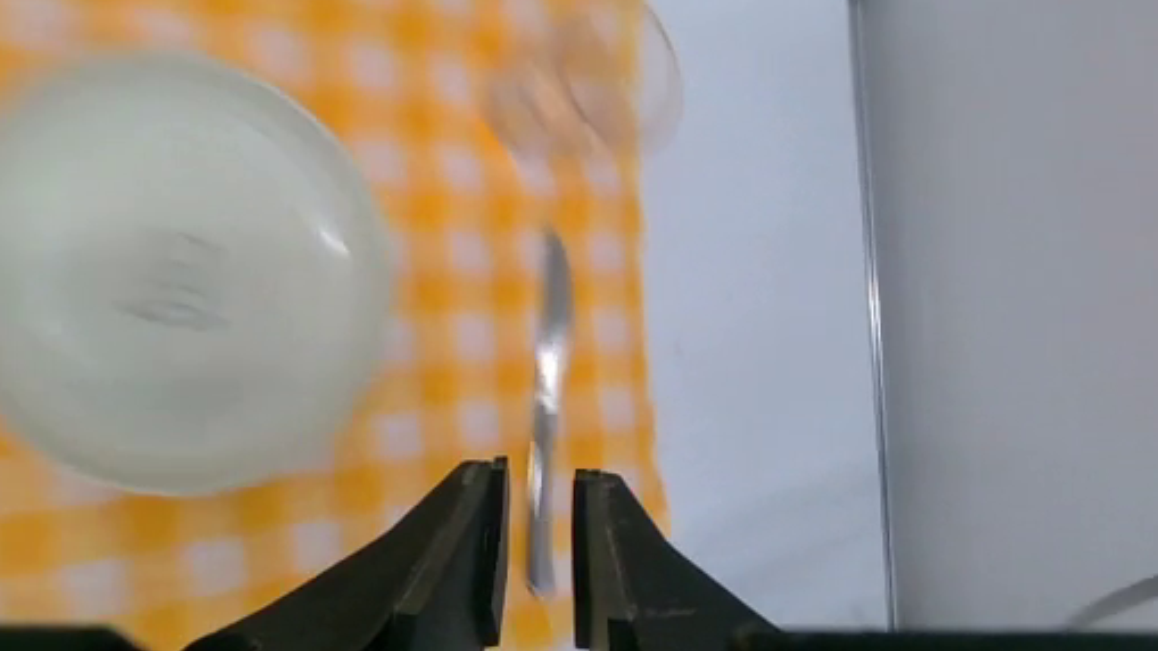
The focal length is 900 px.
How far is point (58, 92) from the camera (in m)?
0.373
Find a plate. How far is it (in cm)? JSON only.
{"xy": [164, 285], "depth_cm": 41.0}
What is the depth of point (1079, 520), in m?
0.718
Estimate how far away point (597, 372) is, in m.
0.570
